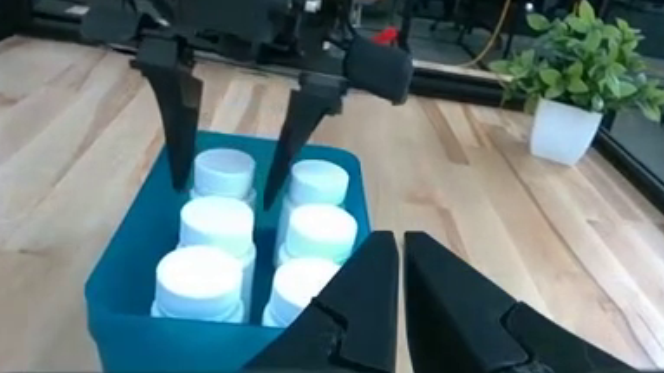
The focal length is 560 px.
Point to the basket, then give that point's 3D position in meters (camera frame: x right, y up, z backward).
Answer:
(127,288), at (-0.096, -0.048, -0.272)

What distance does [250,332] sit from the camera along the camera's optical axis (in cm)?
21.6

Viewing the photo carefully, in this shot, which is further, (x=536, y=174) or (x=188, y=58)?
(x=536, y=174)

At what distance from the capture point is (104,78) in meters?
0.606

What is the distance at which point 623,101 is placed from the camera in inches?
21.27

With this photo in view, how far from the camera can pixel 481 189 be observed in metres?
0.518

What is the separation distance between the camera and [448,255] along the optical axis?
91 millimetres

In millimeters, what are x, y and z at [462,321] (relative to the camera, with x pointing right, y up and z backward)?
(16, -16, -69)

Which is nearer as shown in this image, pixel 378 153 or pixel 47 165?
pixel 47 165

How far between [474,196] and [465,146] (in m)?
0.116

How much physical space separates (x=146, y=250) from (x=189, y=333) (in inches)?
4.00

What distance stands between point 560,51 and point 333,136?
0.801 ft

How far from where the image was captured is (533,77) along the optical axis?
1.885 feet

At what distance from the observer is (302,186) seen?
0.334 metres

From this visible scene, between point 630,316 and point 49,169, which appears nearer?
point 630,316

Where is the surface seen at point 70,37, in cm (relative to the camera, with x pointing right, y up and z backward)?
(-32.0, 18.3, -69.8)

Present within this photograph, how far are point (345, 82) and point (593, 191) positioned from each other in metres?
0.352

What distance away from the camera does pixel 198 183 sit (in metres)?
0.325
